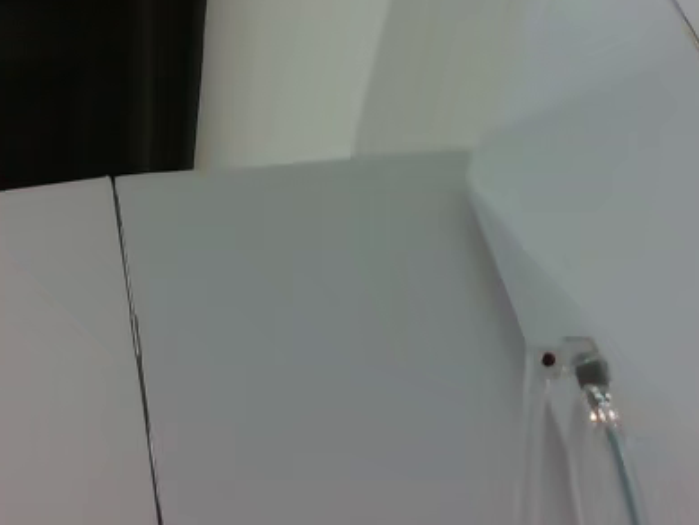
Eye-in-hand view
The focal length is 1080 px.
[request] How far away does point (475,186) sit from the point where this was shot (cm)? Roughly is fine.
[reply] 107 centimetres
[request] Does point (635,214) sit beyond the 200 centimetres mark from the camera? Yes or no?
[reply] no
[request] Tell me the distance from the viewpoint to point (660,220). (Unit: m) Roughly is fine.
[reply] 0.75 metres
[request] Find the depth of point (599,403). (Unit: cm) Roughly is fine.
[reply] 87 centimetres
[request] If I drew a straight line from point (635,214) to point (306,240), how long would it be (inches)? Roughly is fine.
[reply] 13 inches
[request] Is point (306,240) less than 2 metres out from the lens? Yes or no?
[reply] yes
